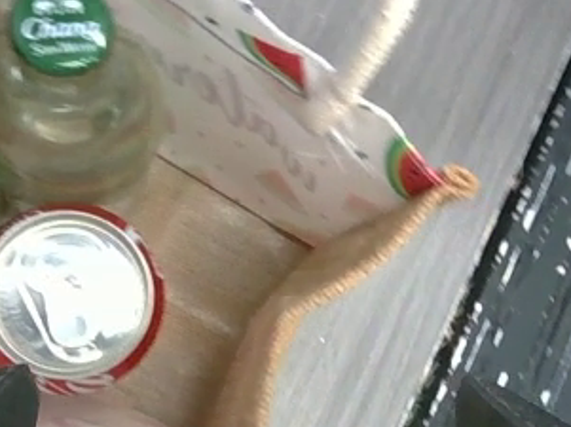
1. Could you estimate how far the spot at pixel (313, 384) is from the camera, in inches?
14.4 in, roughly.
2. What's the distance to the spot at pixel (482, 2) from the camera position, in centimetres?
42.8 cm or so.
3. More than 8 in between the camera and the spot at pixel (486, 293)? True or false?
True
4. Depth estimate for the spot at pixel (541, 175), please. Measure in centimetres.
41.8 cm from the camera.
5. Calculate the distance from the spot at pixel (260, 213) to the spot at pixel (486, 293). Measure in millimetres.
Best guess: 131 mm.
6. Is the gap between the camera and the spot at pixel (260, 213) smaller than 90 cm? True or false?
True
